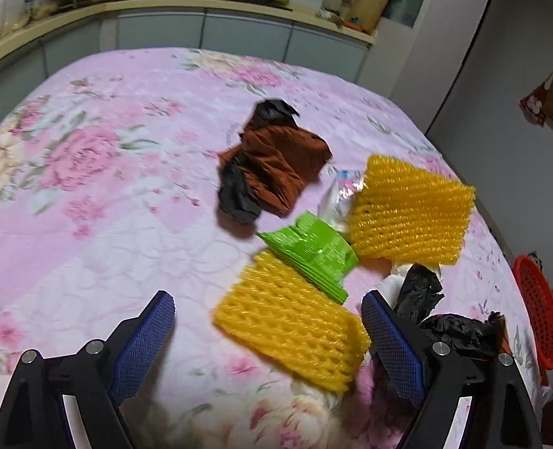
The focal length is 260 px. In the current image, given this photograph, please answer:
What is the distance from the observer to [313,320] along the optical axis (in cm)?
12.3

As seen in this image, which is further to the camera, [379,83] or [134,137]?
[379,83]

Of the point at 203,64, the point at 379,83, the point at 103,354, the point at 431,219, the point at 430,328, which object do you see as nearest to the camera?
the point at 103,354

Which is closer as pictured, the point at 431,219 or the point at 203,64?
the point at 431,219

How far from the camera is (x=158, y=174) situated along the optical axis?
0.586 ft

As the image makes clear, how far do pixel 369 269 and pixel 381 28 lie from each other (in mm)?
1205

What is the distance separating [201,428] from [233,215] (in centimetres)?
11.9

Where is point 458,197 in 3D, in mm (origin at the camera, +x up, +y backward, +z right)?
(17, -135, 115)

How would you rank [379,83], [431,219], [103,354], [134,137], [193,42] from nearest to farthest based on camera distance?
[103,354], [431,219], [134,137], [193,42], [379,83]

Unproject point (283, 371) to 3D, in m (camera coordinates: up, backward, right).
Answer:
(-0.074, -0.115, 0.004)

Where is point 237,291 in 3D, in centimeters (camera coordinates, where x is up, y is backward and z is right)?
(-3.3, -12.5, -1.9)

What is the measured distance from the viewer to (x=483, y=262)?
207 millimetres

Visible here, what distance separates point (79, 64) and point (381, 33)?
1147mm

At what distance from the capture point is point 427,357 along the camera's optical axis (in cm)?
6.5

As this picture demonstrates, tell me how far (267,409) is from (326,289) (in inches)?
2.78

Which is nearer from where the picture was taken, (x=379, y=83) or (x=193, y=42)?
(x=193, y=42)

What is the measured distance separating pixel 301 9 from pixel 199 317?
1691mm

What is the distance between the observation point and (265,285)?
0.421 ft

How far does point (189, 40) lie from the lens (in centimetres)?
80.9

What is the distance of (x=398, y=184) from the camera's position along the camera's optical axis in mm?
145

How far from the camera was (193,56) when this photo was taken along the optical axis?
34.2 cm

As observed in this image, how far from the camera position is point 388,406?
0.359 ft

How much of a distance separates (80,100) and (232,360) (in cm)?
30.9
